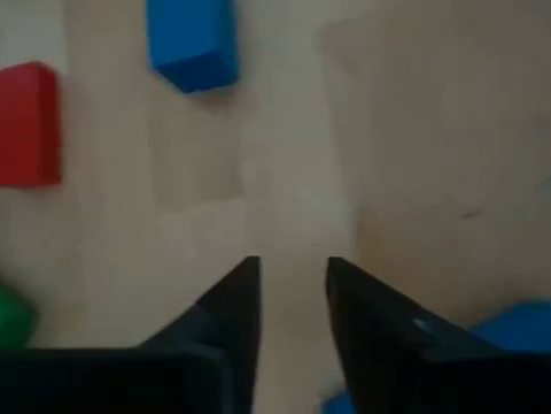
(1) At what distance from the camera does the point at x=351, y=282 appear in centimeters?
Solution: 8.6 centimetres.
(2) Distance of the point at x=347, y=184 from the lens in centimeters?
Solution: 15.2 centimetres.
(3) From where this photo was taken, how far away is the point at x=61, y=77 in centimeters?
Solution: 18.8 centimetres.
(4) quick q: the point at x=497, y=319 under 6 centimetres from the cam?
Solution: Nope.
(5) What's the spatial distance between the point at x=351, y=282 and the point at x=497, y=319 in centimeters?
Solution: 7.7 centimetres.
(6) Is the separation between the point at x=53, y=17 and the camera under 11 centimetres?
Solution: Nope.
